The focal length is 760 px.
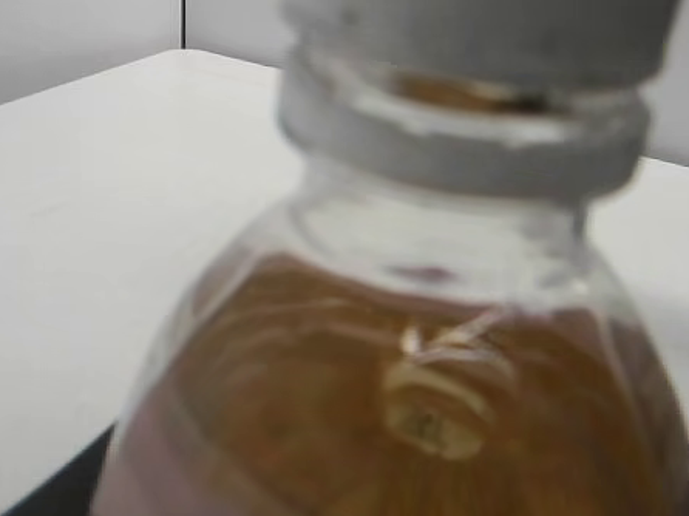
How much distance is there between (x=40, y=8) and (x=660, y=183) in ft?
1.65

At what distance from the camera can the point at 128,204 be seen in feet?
1.46

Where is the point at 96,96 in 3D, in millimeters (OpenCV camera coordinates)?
(-192, -125, 591)

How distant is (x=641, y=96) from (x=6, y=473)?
508 millimetres

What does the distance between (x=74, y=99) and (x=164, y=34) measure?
168 mm

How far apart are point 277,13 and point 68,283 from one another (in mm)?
384

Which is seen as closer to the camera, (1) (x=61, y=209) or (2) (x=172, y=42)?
(1) (x=61, y=209)

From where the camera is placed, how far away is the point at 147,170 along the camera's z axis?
19.16 inches

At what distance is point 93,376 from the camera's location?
1.042ft

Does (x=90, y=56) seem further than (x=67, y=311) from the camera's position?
Yes

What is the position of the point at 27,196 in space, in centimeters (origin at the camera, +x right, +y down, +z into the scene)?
(-18.1, -3.5, 44.1)

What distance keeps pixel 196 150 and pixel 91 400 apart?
253mm

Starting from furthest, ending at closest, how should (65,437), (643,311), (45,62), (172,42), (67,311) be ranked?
1. (172,42)
2. (45,62)
3. (643,311)
4. (67,311)
5. (65,437)

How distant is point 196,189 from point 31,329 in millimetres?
159

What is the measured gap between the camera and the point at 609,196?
508mm

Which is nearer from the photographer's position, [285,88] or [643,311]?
[643,311]

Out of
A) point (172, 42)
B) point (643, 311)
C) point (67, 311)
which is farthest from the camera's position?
point (172, 42)

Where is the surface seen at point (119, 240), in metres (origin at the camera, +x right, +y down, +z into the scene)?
(-0.120, -0.010, 0.412)

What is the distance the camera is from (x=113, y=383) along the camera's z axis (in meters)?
0.32

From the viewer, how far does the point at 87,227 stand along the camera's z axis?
0.42 meters

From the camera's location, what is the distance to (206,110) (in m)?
0.59

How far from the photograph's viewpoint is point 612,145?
599mm

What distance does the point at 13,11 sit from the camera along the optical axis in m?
0.60
